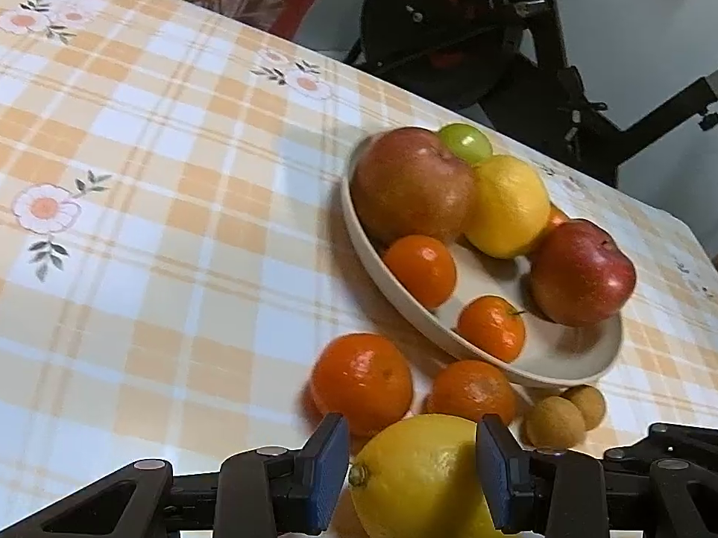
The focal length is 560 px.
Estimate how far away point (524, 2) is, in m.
1.15
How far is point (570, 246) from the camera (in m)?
0.30
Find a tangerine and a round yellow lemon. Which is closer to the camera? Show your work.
Tangerine: at (361, 378), depth ≈ 19.6 cm
Round yellow lemon: at (414, 486), depth ≈ 14.8 cm
Depths: 14.8 < 19.6
Closer: round yellow lemon
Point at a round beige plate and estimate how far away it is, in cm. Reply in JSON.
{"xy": [560, 358], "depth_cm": 31.5}
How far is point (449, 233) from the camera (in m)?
0.28
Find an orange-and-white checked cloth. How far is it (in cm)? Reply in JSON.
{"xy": [87, 250], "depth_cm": 20.2}
